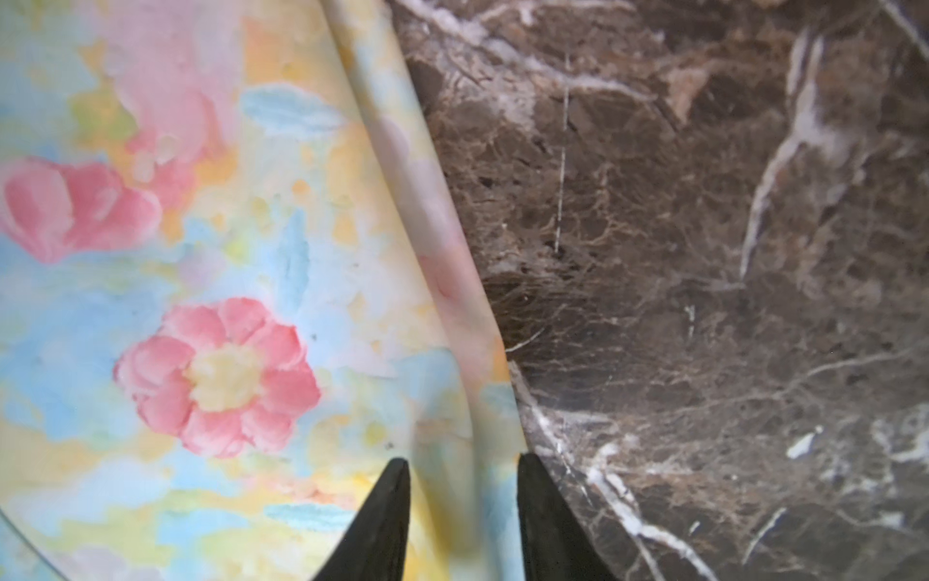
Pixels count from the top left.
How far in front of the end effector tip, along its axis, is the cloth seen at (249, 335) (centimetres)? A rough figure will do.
~2 cm
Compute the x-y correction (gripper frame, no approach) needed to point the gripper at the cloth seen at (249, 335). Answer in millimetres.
64 mm left and 31 mm up
